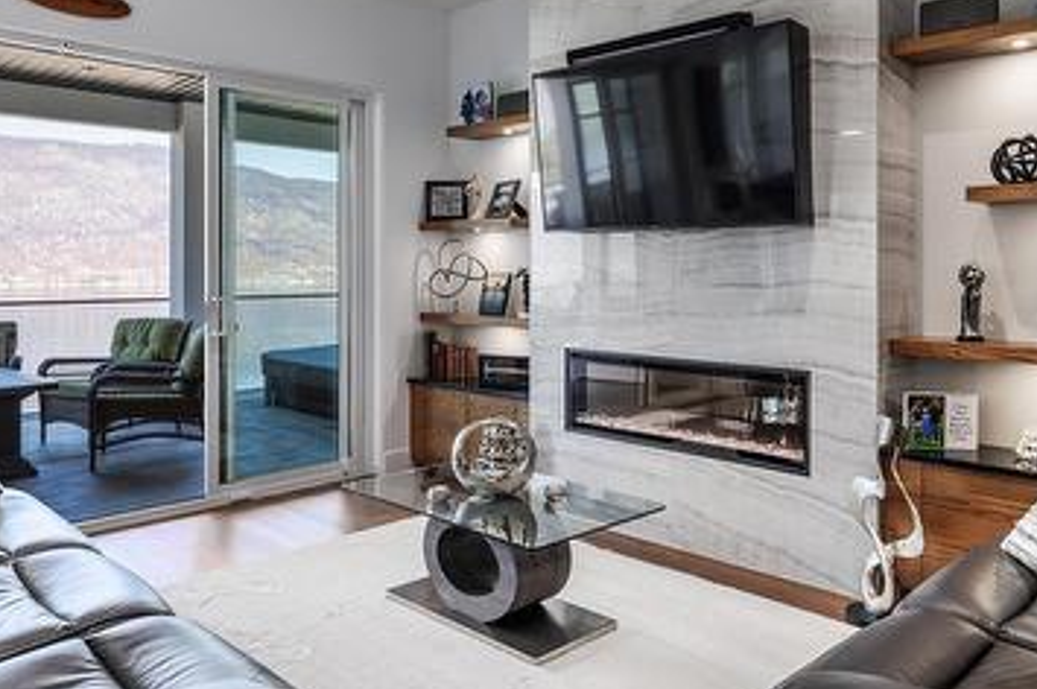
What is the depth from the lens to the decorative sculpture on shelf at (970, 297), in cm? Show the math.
Opposite edges: (972, 263), (970, 341)
Actual span parallel to the image plane ≈ 29.1 cm
Span in pixels = √((972 − 970)² + (341 − 263)²) = 78 px
Focal length ≈ 850 px
Depth = focal length × actual span / span in pixels = 850 × 29.1 / 78 = 317.1 cm
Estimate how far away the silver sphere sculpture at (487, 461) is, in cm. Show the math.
Opposite edges: (448, 457), (536, 457)
Actual span parallel to the image plane ≈ 29.7 cm
Span in pixels = 536 − 448 = 88 px
Depth = focal length × actual span / span in pixels = 850 × 29.7 / 88 = 286.9 cm
